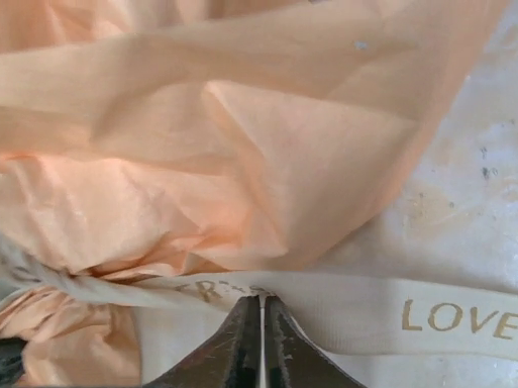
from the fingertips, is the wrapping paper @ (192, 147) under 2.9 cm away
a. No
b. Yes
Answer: a.
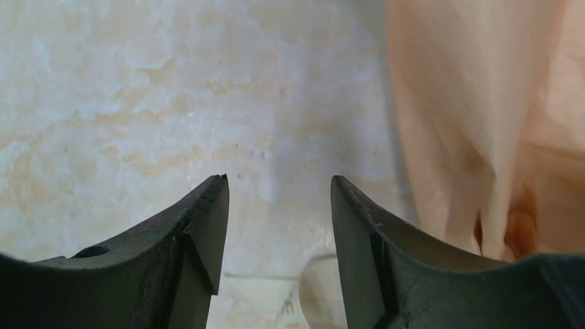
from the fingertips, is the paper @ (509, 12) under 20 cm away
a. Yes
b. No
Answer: a.
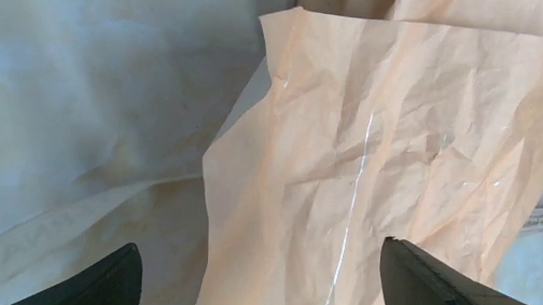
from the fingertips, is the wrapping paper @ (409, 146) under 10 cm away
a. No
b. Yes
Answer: b.
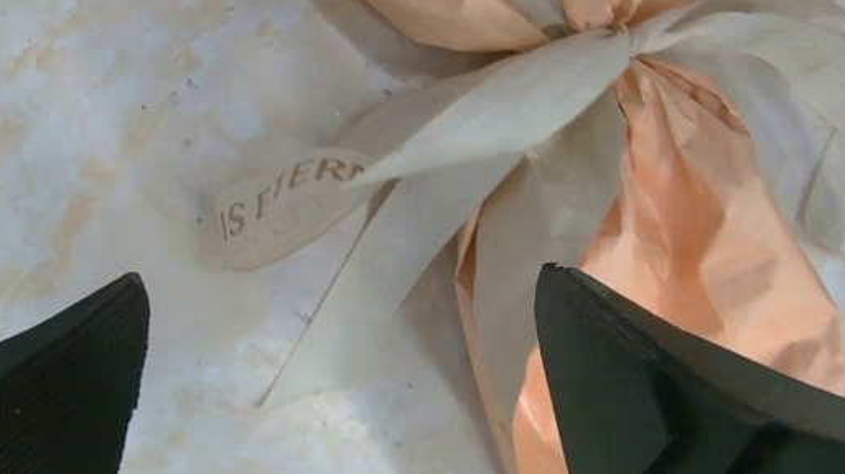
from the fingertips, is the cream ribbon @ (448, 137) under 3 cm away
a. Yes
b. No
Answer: b.
